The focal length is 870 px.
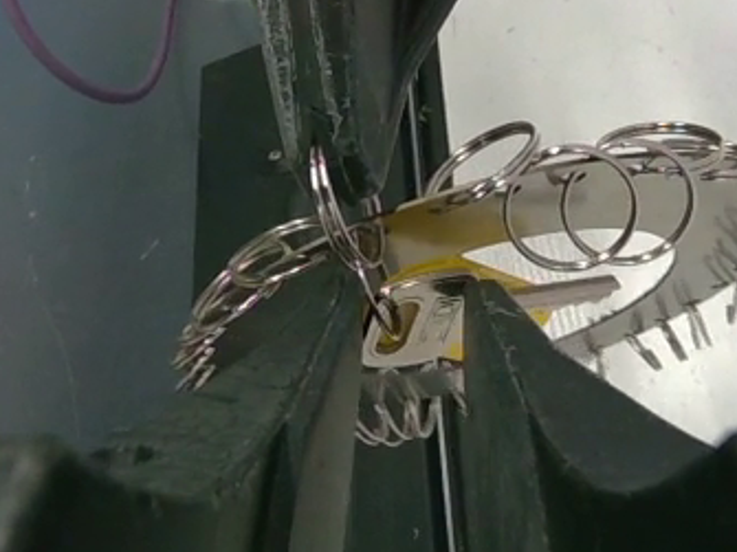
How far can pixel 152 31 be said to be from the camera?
58.3 centimetres

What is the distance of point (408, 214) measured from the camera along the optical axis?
0.145 m

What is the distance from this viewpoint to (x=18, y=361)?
536mm

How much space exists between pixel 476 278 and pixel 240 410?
0.209ft

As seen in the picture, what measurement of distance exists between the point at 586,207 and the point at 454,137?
0.302m

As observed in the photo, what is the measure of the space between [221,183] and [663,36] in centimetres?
25.6

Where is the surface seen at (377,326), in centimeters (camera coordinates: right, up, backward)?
(0.2, -0.9, -15.5)

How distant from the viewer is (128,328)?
501 millimetres

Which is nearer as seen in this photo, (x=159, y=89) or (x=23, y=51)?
(x=159, y=89)

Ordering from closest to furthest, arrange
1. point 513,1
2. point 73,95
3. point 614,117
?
point 614,117 < point 513,1 < point 73,95

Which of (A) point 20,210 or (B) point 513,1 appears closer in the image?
(B) point 513,1

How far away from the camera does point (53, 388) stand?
514mm

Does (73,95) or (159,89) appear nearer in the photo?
(159,89)

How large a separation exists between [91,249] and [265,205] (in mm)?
127

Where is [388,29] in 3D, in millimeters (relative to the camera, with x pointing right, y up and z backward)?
(3, 42, -145)

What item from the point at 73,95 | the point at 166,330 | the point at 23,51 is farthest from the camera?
the point at 23,51

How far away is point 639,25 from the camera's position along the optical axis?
0.408 m

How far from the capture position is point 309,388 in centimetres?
9.7

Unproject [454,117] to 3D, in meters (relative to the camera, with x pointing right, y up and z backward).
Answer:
(0.045, 0.083, -0.445)

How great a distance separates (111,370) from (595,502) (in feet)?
1.573

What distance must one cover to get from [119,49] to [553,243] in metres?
0.506

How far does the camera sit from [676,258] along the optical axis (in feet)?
0.502

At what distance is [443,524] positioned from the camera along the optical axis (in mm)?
380
